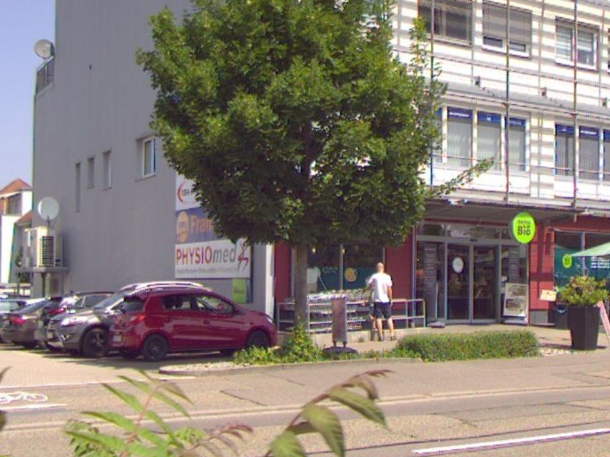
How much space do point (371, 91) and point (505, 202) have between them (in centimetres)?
1002

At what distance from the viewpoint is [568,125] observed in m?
28.2

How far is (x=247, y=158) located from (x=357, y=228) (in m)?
2.37

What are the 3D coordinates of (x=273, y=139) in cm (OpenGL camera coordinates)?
(-53, 143, -1469)

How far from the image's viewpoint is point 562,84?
91.9 feet

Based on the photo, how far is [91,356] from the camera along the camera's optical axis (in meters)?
17.9

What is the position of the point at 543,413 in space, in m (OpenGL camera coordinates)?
(2.87, -2.15, -10.56)

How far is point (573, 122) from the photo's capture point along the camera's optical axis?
28379 mm

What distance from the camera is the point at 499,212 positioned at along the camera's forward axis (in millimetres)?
26144

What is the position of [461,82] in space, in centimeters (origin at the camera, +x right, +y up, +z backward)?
(444, 399, -2517)

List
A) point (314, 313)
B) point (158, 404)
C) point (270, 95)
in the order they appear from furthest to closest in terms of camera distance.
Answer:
point (314, 313) → point (270, 95) → point (158, 404)

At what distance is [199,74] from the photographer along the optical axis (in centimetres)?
1510

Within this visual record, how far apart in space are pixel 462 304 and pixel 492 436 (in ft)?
72.9

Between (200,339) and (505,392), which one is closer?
(505,392)

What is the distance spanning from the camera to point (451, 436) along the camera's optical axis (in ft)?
29.3

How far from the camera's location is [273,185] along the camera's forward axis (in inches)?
616

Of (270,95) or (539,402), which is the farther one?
(270,95)

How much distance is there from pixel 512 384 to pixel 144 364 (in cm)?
631

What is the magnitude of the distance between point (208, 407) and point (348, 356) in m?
5.26

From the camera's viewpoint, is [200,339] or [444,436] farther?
[200,339]

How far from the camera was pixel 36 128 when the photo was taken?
42.1 m

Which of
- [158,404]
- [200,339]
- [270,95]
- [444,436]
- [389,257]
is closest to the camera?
[444,436]

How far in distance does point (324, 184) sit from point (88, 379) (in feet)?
16.7
